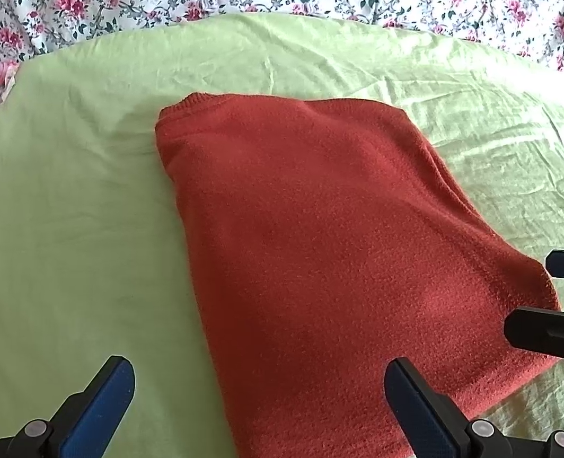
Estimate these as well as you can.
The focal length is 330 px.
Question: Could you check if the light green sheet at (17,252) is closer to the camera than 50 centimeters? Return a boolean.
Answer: true

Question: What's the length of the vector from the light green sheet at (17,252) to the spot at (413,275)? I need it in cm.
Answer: 32.0

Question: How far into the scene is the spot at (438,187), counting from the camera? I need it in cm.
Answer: 25.0

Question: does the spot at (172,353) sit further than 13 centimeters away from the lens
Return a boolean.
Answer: true

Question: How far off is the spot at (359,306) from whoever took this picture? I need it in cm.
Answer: 17.9

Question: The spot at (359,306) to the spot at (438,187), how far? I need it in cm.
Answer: 13.7

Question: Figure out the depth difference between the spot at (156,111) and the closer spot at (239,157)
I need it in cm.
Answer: 7.3

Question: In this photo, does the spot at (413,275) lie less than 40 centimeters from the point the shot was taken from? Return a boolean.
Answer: true

